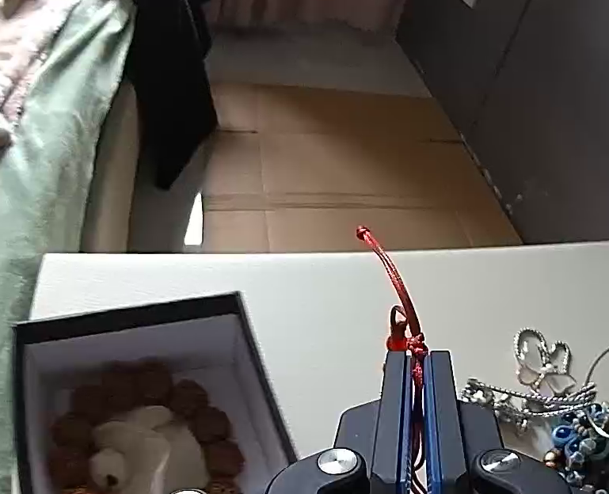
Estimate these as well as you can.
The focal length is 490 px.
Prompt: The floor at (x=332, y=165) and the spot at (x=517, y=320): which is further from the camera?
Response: The floor at (x=332, y=165)

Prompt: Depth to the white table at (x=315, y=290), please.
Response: 28.8 centimeters

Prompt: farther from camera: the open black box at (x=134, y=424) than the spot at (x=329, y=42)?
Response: No

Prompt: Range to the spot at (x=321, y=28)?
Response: 159.9 centimeters

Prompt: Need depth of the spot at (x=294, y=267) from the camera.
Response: 29.8 centimeters

